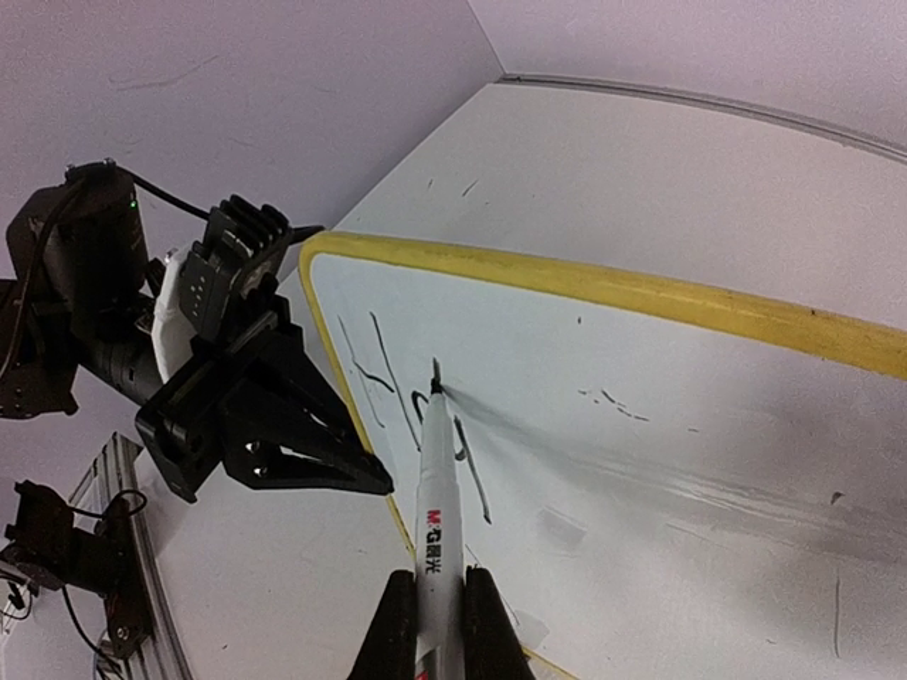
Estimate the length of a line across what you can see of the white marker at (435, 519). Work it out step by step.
Physical span ≈ 1.0 cm
Opposite edges: (415, 519), (461, 519)
Span in pixels = 461 - 415 = 46 px
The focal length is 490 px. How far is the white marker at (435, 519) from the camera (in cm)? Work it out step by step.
Distance from the camera = focal length * physical span / span in pixels = 490 * 1.0 / 46 = 10.7 cm
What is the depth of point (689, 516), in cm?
9.5
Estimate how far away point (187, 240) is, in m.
0.507
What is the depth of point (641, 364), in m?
0.086
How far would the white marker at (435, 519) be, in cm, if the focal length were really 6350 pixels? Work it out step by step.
Distance from the camera = focal length * physical span / span in pixels = 6350 * 1.0 / 46 = 138.0 cm
